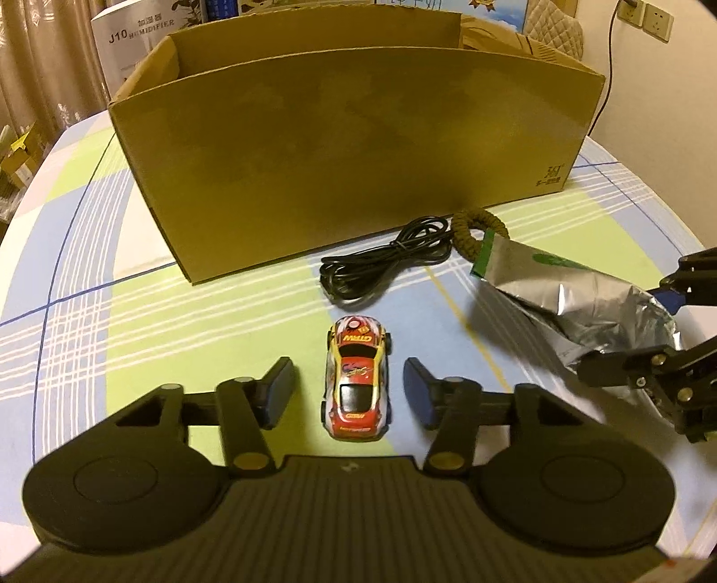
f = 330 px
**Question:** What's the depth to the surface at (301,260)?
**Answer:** 216 mm

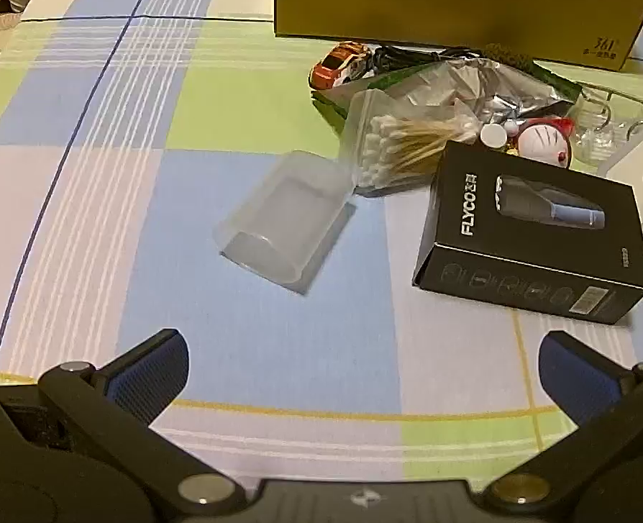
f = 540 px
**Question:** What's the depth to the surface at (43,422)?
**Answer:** 83 mm

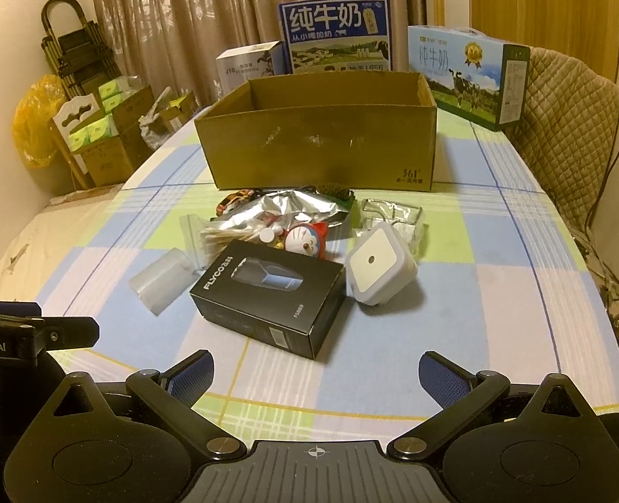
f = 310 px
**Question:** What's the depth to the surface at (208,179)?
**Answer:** 544 mm

